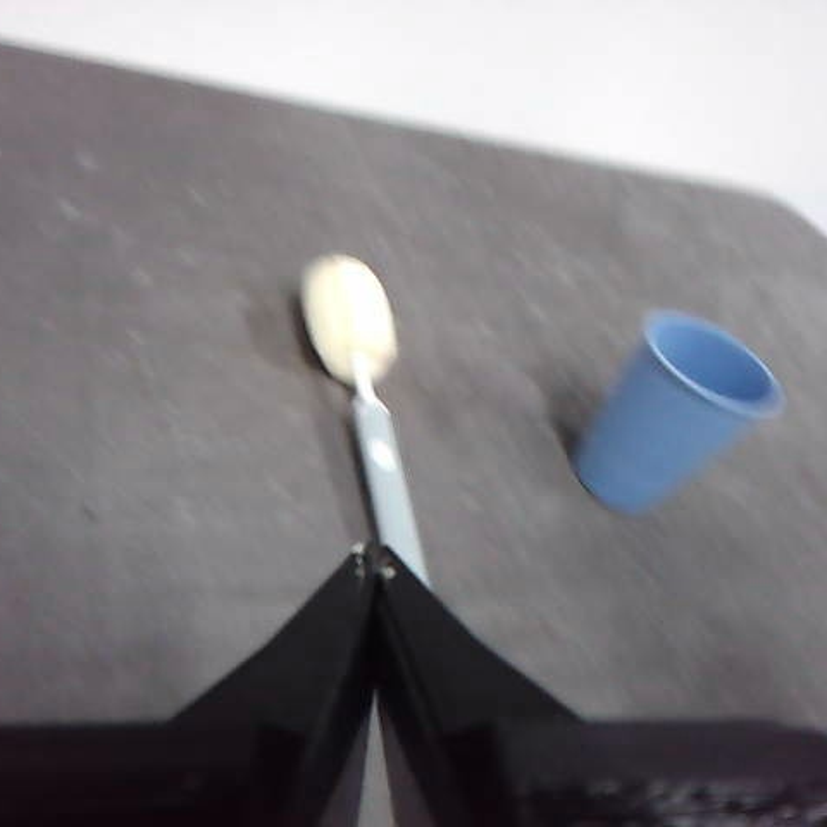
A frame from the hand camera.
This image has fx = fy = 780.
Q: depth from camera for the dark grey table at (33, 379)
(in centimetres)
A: Roughly 40.6 cm.
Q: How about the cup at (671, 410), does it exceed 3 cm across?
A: Yes.
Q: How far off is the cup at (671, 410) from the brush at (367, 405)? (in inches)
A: Roughly 6.6 in.
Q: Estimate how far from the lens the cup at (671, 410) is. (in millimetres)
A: Roughly 433 mm.
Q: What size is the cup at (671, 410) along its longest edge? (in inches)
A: Roughly 4.9 in.
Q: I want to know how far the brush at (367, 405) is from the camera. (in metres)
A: Roughly 0.453 m.
